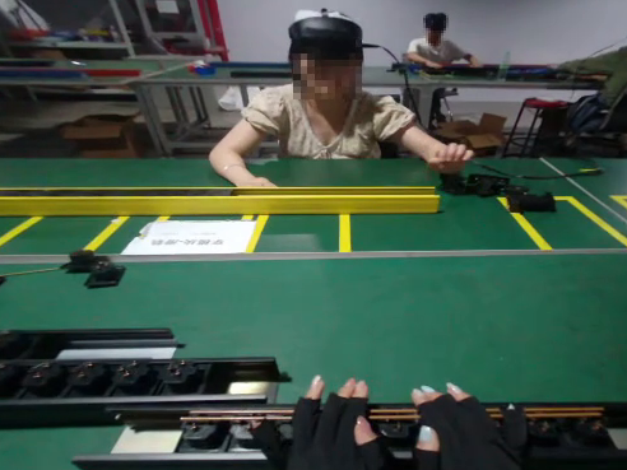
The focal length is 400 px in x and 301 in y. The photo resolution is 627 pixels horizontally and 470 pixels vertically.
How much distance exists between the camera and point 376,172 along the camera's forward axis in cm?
113.2

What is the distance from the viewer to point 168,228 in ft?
2.81

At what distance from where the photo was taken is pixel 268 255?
0.74m

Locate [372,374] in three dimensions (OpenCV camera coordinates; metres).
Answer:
(0.072, 0.222, 0.469)

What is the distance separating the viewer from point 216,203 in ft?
2.80

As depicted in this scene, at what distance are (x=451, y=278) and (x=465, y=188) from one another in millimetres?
458

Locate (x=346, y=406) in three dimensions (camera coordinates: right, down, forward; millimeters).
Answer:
(29, 193, 334)

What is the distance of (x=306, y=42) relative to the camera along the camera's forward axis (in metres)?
0.97

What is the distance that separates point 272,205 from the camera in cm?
85.7

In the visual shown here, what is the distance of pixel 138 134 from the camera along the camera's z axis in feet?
12.15

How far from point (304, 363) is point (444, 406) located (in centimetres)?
21.1

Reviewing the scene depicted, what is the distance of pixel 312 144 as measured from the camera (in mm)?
1225

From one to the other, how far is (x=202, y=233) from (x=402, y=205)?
1.349 ft

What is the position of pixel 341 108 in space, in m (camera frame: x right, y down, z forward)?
(0.084, -0.487, 1.157)

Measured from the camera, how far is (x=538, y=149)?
133.61 inches
